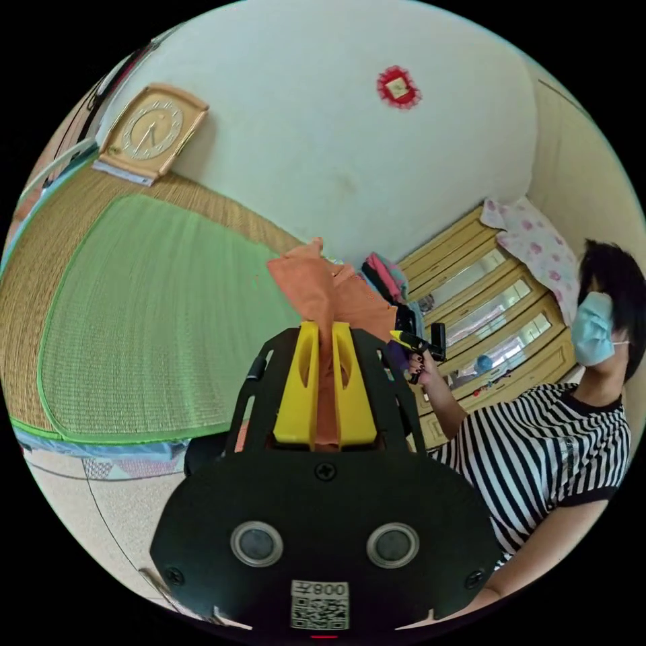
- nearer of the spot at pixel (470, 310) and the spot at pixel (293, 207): spot at pixel (293, 207)
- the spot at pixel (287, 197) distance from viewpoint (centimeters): 91.1
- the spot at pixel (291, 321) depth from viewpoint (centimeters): 71.7
